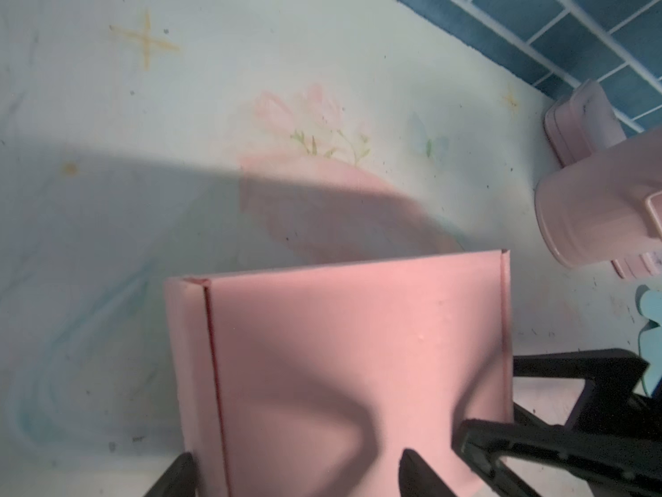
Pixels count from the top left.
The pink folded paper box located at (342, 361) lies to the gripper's right.
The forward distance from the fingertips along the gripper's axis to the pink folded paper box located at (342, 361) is 0.018 metres.
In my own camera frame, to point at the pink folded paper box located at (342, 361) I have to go up.
